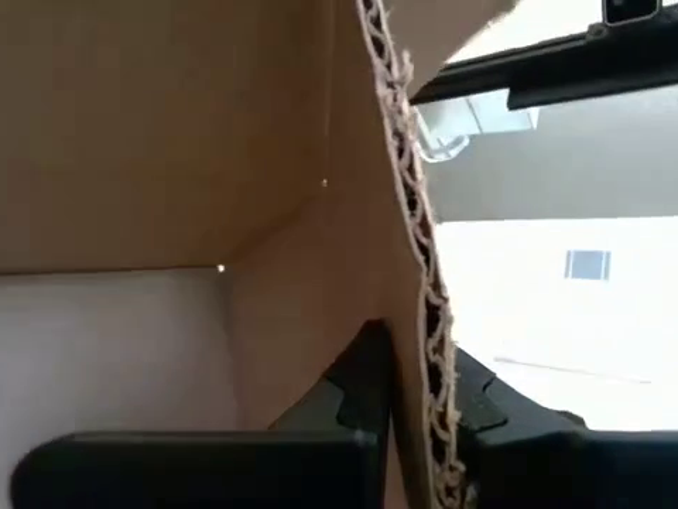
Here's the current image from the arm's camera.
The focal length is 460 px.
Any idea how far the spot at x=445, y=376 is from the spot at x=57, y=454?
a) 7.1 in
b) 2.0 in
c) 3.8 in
b)
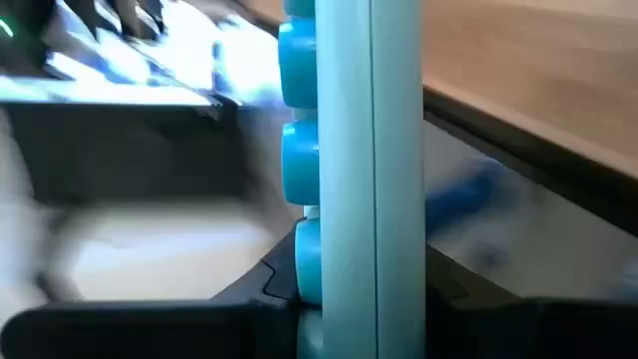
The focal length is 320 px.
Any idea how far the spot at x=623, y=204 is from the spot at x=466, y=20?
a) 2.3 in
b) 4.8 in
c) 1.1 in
b)
